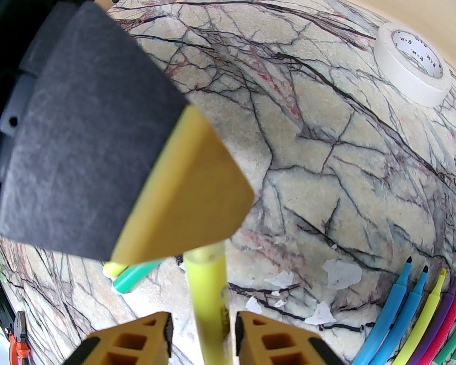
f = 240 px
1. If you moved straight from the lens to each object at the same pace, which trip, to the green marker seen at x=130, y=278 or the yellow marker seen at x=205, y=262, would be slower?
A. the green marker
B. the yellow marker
A
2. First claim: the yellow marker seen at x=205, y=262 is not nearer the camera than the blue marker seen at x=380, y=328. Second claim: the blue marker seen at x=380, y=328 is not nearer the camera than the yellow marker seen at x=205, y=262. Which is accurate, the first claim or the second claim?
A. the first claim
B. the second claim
B
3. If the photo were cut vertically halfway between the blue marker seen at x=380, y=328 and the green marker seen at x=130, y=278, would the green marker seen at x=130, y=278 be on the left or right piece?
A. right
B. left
B
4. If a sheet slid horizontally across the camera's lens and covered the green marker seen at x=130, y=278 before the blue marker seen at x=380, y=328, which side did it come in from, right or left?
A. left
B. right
A
